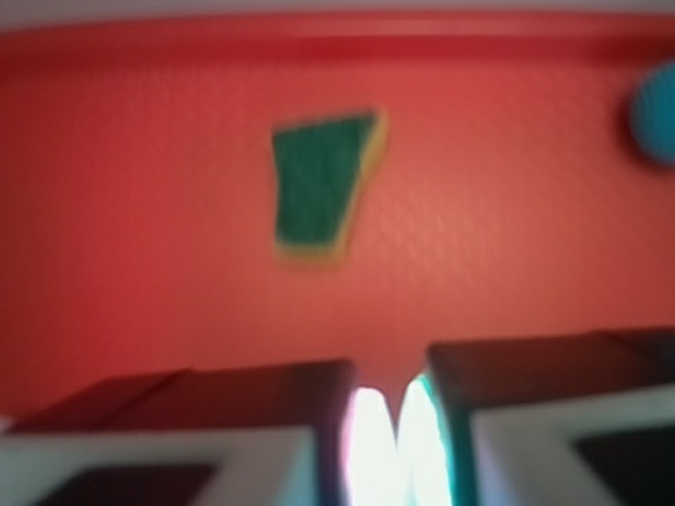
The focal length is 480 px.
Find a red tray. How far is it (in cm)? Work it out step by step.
Location: (516, 219)
Edge pixels: (388, 13), (399, 392)
Size in the image = √((399 - 388)² + (392 - 13)²) = 379 px
Real size ≈ 15.4 cm
Distance = focal length × real size / size in the image = 480 × 15.4 / 379 = 19.5 cm
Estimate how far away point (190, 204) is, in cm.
19.2
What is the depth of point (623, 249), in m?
0.197
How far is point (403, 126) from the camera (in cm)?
19.7
